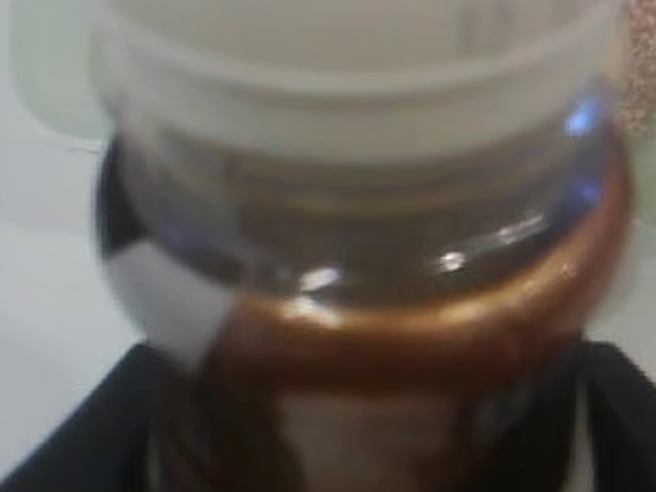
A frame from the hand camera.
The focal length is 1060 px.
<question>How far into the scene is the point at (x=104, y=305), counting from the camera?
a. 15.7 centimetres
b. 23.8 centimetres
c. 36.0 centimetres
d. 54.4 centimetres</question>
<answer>b</answer>
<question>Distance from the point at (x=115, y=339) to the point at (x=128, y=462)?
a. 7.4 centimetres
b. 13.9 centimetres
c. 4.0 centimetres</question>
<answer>b</answer>
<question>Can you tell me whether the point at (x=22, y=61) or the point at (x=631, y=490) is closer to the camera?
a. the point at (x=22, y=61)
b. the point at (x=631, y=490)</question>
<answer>b</answer>
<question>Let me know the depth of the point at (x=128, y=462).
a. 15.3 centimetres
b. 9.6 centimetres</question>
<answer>b</answer>
